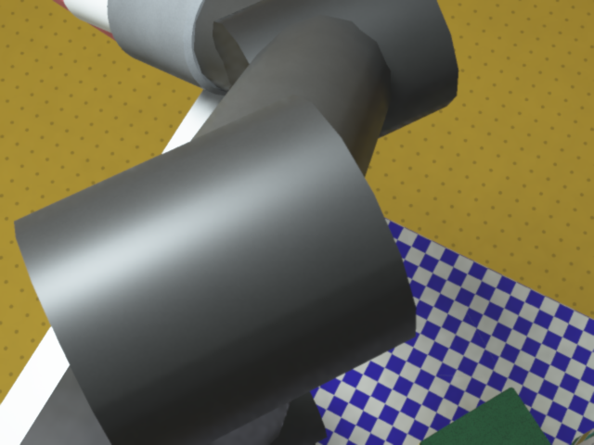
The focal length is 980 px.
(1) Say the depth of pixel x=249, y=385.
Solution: 10.5 inches
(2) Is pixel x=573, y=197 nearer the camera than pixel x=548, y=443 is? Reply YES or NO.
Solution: NO
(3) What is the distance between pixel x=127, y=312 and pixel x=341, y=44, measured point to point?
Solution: 7.8 inches
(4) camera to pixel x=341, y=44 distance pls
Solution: 16.2 inches
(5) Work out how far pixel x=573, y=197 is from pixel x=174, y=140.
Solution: 47.1 inches
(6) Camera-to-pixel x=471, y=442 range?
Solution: 30.5 inches
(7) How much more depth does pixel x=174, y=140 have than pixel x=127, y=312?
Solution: 12.5 inches
